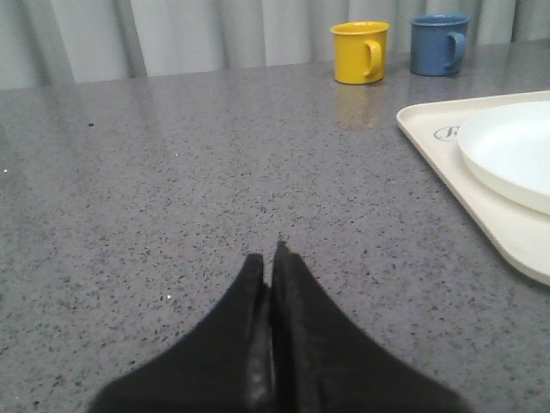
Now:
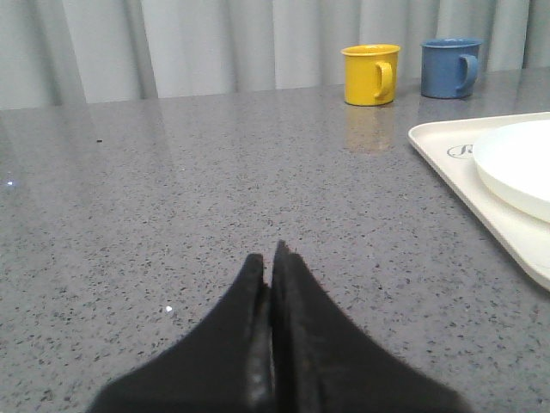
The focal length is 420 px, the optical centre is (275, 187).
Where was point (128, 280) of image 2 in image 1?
[129, 268]
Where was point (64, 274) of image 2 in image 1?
[66, 264]
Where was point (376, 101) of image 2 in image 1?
[366, 79]
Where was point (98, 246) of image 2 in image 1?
[97, 235]
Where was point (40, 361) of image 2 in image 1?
[50, 349]
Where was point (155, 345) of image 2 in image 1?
[157, 332]
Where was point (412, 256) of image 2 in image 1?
[398, 242]
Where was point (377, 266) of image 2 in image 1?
[365, 252]
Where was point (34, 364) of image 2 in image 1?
[44, 352]
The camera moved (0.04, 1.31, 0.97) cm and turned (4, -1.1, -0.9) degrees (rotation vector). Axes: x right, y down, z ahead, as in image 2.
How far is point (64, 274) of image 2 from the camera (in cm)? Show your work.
In image 1: (66, 264)
Lens distortion: small
Without the rotation = (66, 264) rotated by (-4, 1.1, 0.9) degrees = (71, 291)
Disparity in y = 291 - 274 = 17 px
Pixels from centre = 291 - 187 = 104 px
Depth = (focal length * move down - pixels from centre * move ahead) / disparity = (420 * 1.31 - 104 * 0.97) / 17 = (550.2 - 100.88) / 17 = 449.32 / 17 = 26.4 cm
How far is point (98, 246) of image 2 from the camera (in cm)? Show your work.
In image 1: (97, 235)
Lens distortion: small
Without the rotation = (97, 235) rotated by (-4, 1.1, 0.9) degrees = (104, 262)
Disparity in y = 262 - 246 = 16 px
Pixels from centre = 262 - 187 = 75 px
Depth = (focal length * move down - pixels from centre * move ahead) / disparity = (420 * 1.31 - 75 * 0.97) / 16 = (550.2 - 72.75) / 16 = 477.45 / 16 = 29.8 cm
